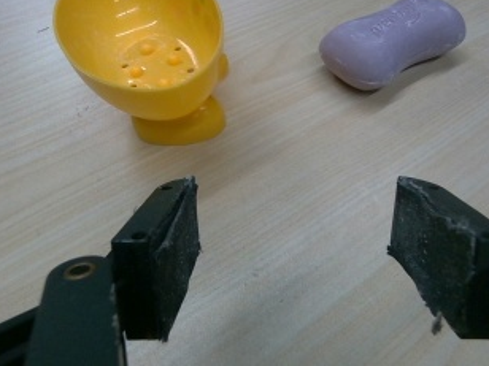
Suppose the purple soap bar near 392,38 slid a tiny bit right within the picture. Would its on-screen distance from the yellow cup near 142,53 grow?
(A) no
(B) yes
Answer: B
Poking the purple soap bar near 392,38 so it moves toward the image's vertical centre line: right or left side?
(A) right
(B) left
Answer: A
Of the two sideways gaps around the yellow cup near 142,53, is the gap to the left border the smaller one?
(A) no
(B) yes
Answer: B
